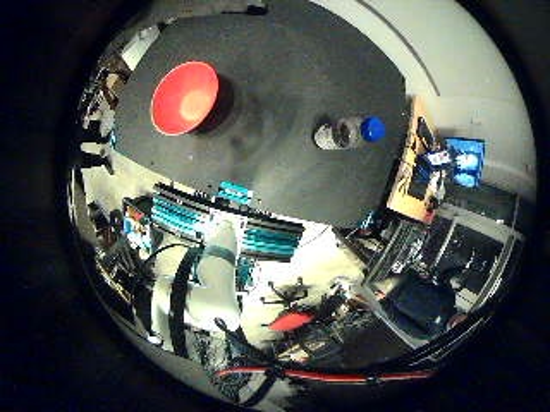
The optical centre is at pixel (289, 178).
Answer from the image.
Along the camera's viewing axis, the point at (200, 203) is 384 mm out.
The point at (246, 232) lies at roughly 436 mm from the camera.
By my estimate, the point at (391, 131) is 492 mm from the camera.
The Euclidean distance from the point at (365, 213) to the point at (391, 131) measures 377 mm.
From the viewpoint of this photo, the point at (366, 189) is 467 mm away.
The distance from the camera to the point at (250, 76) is 312 mm.
